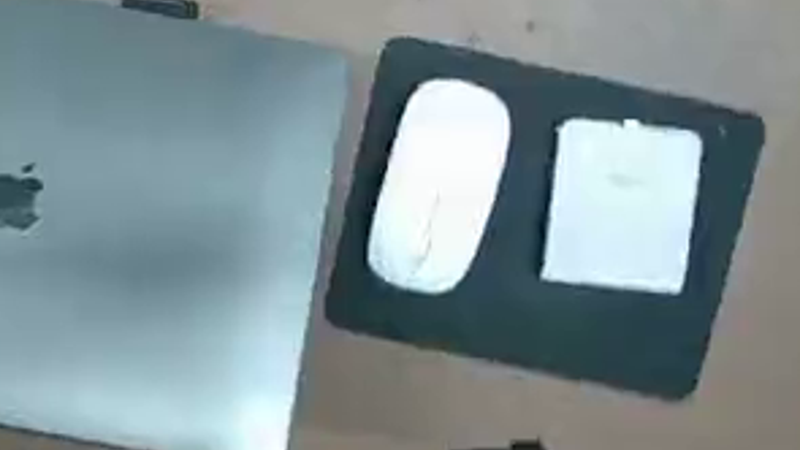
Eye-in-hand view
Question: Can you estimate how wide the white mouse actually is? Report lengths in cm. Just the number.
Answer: 5.6

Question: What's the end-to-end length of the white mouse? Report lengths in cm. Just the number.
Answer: 11.2

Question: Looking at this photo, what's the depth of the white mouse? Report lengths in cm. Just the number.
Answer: 53.6

